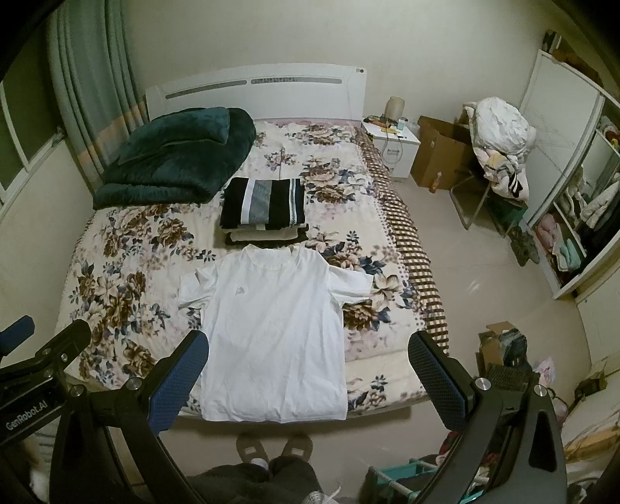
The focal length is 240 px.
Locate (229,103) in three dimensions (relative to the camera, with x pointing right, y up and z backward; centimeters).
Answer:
(-61.1, 124.8, -146.2)

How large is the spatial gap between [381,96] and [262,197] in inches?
61.05

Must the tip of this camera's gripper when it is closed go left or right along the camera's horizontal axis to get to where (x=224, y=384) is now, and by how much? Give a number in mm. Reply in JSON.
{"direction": "left", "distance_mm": 252}

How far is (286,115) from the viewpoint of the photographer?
1590 mm

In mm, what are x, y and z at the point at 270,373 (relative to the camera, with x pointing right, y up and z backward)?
(-111, -319, -643)

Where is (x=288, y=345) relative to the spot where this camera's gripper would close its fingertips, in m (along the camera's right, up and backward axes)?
(-0.061, -0.206, -0.556)

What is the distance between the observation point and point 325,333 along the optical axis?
710mm

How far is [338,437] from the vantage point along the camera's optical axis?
2.916 ft

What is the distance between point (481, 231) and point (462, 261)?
21.52 inches

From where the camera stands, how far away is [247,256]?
0.855 meters

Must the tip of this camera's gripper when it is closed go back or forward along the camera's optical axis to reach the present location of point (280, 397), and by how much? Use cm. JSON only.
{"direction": "forward", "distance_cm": 48.6}

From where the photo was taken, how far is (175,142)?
1.014 metres

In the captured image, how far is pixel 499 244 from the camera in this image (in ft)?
5.499

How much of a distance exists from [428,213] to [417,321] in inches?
54.12

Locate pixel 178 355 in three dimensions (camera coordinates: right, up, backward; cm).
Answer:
(-6.4, -4.5, -9.8)

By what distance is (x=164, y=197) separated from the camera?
0.973 m

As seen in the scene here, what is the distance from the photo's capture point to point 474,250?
1.610 metres

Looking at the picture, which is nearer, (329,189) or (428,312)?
(428,312)

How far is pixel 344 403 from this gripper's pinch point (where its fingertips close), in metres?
0.620

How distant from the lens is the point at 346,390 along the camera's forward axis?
632mm

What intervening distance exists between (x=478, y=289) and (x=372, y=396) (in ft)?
4.304

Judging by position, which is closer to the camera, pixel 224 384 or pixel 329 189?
pixel 224 384

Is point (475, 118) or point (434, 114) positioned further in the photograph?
point (434, 114)

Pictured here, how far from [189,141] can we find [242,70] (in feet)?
2.679

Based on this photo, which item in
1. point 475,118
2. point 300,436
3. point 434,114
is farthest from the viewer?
point 434,114

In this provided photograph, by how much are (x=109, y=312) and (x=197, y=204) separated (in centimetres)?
62.7

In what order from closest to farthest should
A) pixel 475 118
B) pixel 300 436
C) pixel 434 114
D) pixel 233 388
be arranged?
pixel 233 388 → pixel 300 436 → pixel 475 118 → pixel 434 114
